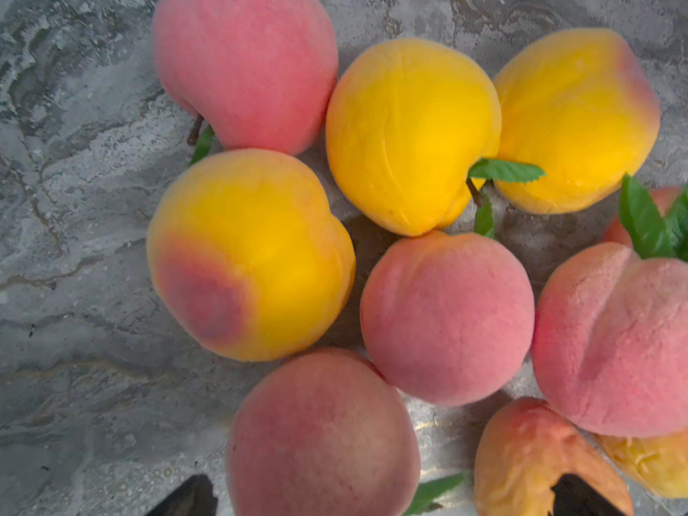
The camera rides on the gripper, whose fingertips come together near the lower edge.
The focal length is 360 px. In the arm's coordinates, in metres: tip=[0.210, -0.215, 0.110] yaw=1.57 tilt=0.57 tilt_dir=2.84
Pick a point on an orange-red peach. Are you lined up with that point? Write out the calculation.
Orange-red peach: pixel (320, 445)
Spot straight below the gripper: (371, 460)
Gap right in the image ≈ -0.017 m
Gap up in the image ≈ 0.005 m
Image right, in the arm's axes = (cos(yaw), sin(yaw)) = (cos(1.57), sin(1.57)) = (0.001, 1.000)
Image up, in the arm's axes = (-sin(yaw), cos(yaw)) = (-1.000, 0.001)
Move = gap right × image right + gap up × image up = -0.017 × (0.001, 1.000) + 0.005 × (-1.000, 0.001) = (-0.005, -0.017) m
Target = tip + move = (0.210, -0.215) + (-0.005, -0.017) = (0.205, -0.232) m
Length of the move = √((-0.005)² + (-0.017)²) = 0.018 m
Lined up (within 0.02 m)? 0.018 < 0.02, so yes
